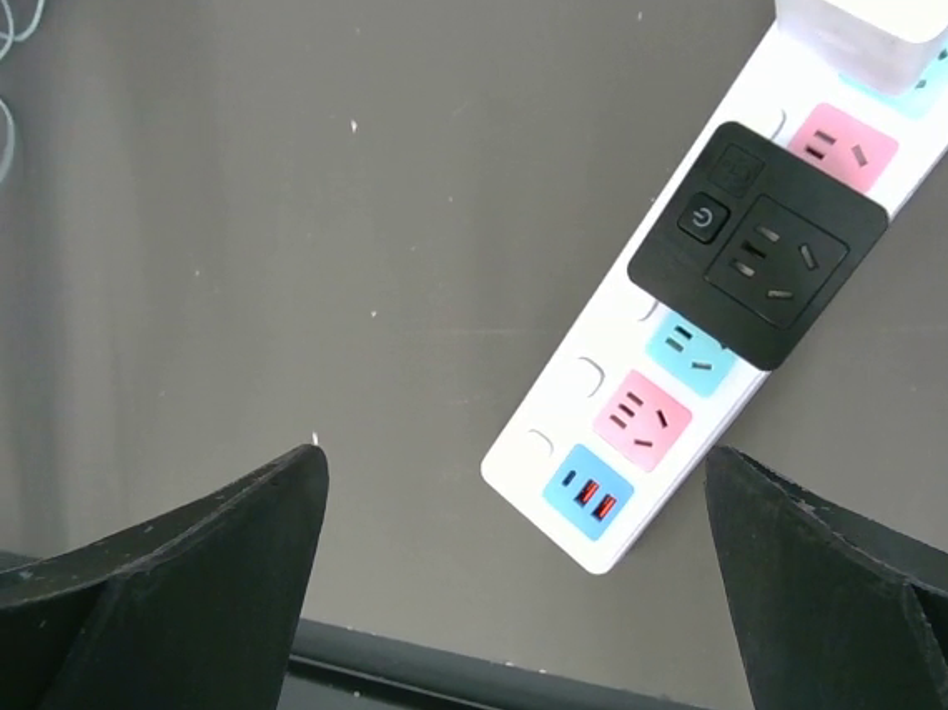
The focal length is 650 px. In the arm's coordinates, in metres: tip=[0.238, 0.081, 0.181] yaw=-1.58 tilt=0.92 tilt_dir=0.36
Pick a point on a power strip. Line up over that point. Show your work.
Power strip: pixel (649, 414)
Where the gripper would land: (661, 407)
Offset right in the picture ≈ -0.006 m
Offset up in the picture ≈ -0.004 m
Picture right, in the arm's axes = (cos(yaw), sin(yaw)) = (cos(-1.58), sin(-1.58)) = (-0.009, -1.000)
Picture up, in the arm's axes = (-sin(yaw), cos(yaw)) = (1.000, -0.009)
Move = offset right × picture right + offset up × picture up = -0.006 × (-0.009, -1.000) + (-0.004) × (1.000, -0.009) = (-0.004, 0.006) m
Goal = tip + move = (0.238, 0.081) + (-0.004, 0.006) = (0.234, 0.087) m
Distance to move = √((-0.004)² + 0.006²) = 0.007 m
Lined up already (within 0.02 m)? 0.007 < 0.02, so yes
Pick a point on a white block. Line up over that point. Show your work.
White block: pixel (873, 15)
Where the gripper would land: (661, 407)
Offset right in the picture ≈ 0.074 m
Offset up in the picture ≈ 0.121 m
Picture right, in the arm's axes = (cos(yaw), sin(yaw)) = (cos(-1.58), sin(-1.58)) = (-0.009, -1.000)
Picture up, in the arm's axes = (-sin(yaw), cos(yaw)) = (1.000, -0.009)
Move = offset right × picture right + offset up × picture up = 0.074 × (-0.009, -1.000) + 0.121 × (1.000, -0.009) = (0.120, -0.075) m
Goal = tip + move = (0.238, 0.081) + (0.120, -0.075) = (0.358, 0.006) m
Distance to move = √(0.120² + (-0.075)²) = 0.142 m
Lined up already (within 0.02 m)? 0.142 ≥ 0.02, so no
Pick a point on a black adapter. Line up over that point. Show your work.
Black adapter: pixel (760, 245)
Where the gripper would land: (661, 407)
Offset right in the picture ≈ 0.044 m
Offset up in the picture ≈ 0.056 m
Picture right, in the arm's axes = (cos(yaw), sin(yaw)) = (cos(-1.58), sin(-1.58)) = (-0.009, -1.000)
Picture up, in the arm's axes = (-sin(yaw), cos(yaw)) = (1.000, -0.009)
Move = offset right × picture right + offset up × picture up = 0.044 × (-0.009, -1.000) + 0.056 × (1.000, -0.009) = (0.056, -0.045) m
Goal = tip + move = (0.238, 0.081) + (0.056, -0.045) = (0.294, 0.036) m
Distance to move = √(0.056² + (-0.045)²) = 0.072 m
Lined up already (within 0.02 m)? 0.072 ≥ 0.02, so no
